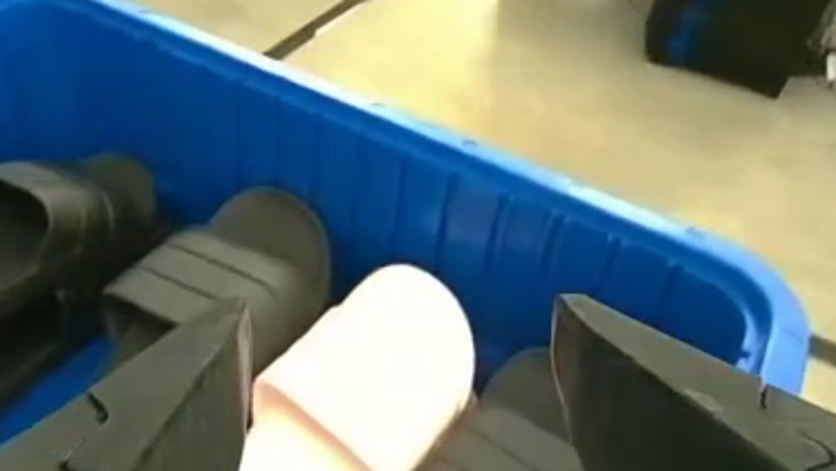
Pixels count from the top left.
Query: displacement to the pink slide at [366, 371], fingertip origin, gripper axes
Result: left: 0.1 inches, down: 6.5 inches and forward: 9.4 inches
